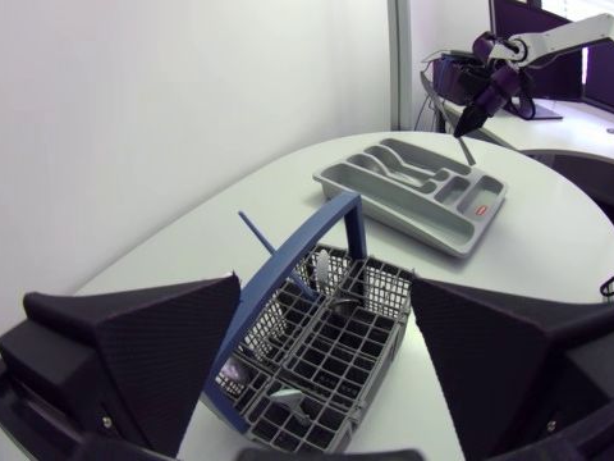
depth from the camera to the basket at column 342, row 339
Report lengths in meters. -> Approx. 0.253 m.
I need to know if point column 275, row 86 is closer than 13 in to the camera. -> No.
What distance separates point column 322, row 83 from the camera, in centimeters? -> Approx. 89.9 cm.
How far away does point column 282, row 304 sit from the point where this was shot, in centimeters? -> Approx. 28.3 cm.
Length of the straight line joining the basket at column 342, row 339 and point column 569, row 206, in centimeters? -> Approx. 65.7 cm.
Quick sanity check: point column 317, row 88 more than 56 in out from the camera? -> No.
